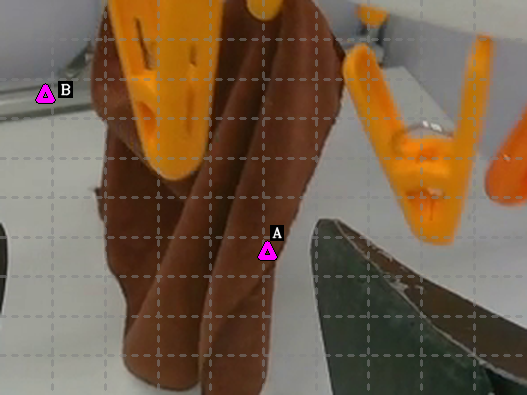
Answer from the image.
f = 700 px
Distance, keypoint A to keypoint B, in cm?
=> 41.5
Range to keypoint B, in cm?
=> 67.0
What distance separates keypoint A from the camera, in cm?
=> 34.2
